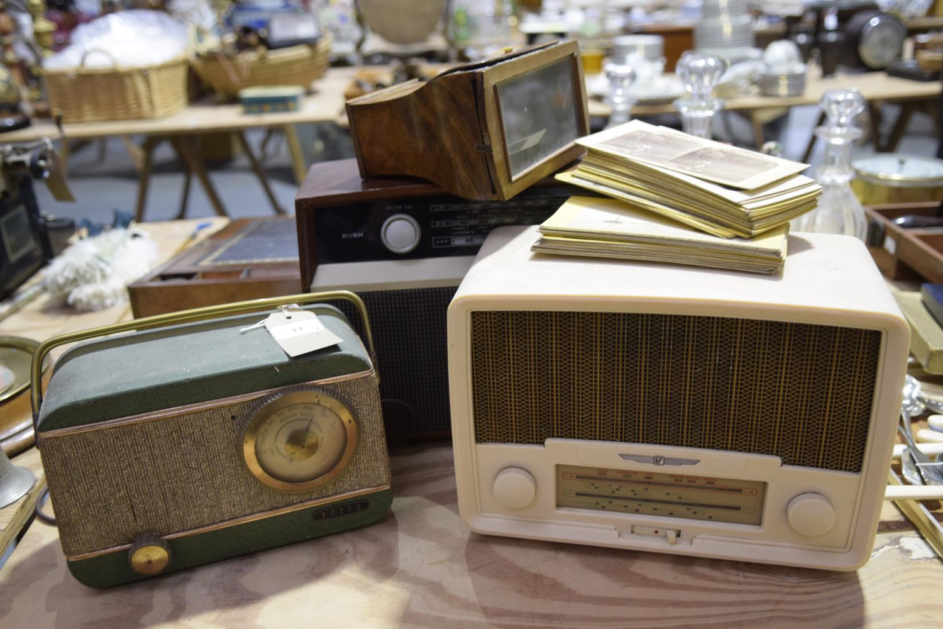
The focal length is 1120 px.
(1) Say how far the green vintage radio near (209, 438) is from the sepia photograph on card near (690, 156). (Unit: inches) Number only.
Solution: 18.2
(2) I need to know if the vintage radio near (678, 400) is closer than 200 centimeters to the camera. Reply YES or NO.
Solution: YES.
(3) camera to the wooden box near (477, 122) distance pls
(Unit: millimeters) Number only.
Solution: 925
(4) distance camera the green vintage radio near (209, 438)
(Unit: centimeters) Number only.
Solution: 85.6
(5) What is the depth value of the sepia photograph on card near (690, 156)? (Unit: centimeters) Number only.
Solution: 95.6
